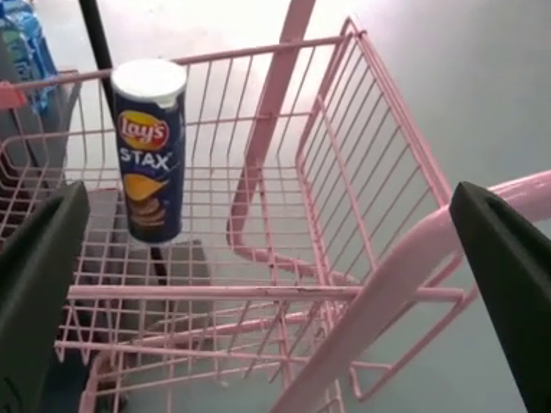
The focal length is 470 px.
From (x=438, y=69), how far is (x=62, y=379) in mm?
1775

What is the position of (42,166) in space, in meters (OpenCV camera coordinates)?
(-0.337, -0.058, 0.653)

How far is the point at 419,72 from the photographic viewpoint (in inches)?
77.00

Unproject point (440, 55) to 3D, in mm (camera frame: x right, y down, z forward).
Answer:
(688, -632, 2044)

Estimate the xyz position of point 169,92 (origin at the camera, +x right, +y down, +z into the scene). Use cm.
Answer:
(-9.3, -9.9, 40.3)

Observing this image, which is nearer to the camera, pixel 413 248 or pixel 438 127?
pixel 413 248

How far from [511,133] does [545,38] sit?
0.717 m

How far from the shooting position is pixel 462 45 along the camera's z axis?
209.5 centimetres

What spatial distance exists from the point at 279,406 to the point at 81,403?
0.576m

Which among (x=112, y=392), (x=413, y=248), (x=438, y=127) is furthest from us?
(x=438, y=127)

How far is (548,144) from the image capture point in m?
1.669

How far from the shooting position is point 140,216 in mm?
505

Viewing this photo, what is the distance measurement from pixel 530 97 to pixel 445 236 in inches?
73.41

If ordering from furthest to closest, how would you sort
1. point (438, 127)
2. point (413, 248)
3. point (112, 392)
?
point (438, 127)
point (112, 392)
point (413, 248)

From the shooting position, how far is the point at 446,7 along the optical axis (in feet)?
7.625

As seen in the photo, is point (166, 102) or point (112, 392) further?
point (112, 392)

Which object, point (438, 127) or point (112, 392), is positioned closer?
point (112, 392)

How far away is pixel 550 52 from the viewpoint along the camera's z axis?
6.728 feet

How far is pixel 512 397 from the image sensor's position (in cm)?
104.8

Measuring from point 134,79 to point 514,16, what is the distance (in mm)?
2335

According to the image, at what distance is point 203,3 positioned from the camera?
8.013 feet

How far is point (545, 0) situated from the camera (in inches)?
92.95

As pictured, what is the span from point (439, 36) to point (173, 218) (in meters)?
1.974
